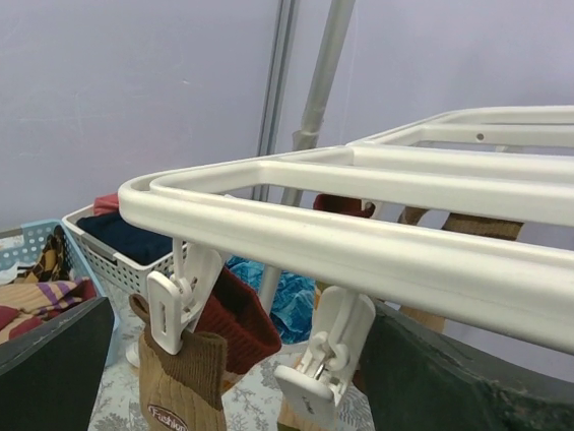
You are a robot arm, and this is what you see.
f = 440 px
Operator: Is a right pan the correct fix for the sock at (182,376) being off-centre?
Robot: No
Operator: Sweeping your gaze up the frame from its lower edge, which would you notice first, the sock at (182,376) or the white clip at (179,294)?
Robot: The sock
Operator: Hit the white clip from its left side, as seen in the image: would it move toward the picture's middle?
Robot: Yes
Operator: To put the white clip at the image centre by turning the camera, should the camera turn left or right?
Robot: Left
